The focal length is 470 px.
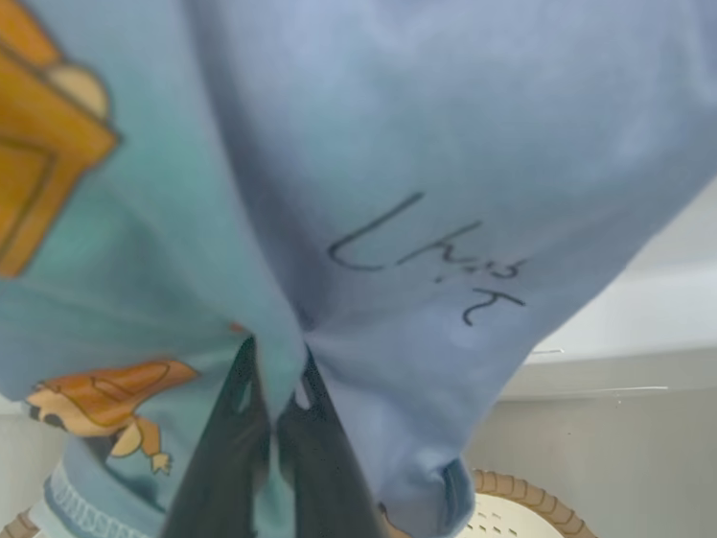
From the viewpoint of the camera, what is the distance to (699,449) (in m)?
0.399

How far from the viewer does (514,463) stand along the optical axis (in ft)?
1.185

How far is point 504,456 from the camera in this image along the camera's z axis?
0.361m

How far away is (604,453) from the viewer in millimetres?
379

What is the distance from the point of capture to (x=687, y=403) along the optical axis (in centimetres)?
41.1

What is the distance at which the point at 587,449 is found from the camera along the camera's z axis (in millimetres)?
378

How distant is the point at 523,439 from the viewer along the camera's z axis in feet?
1.212

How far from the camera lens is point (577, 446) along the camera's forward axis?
37.7cm
